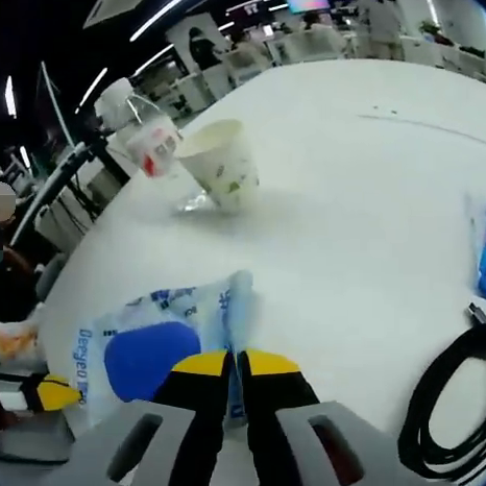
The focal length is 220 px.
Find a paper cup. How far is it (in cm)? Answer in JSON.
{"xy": [216, 156], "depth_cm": 17.0}
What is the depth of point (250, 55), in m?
1.882
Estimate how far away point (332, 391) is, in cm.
10.1
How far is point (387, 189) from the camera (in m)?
0.165
